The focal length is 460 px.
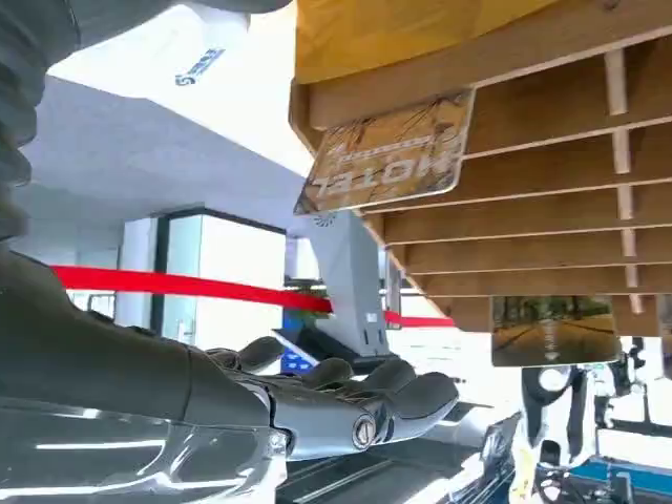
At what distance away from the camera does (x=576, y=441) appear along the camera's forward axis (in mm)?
1782

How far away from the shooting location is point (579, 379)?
1.827 m

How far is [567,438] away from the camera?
1738mm

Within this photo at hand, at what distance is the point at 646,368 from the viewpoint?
12.226ft

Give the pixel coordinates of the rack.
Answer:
(541, 126)

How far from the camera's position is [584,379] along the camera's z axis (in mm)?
1891

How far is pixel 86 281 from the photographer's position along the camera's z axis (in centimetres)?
91.8

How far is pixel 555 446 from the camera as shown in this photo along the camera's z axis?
5.799 ft

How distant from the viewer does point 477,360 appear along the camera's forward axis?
23.930 ft
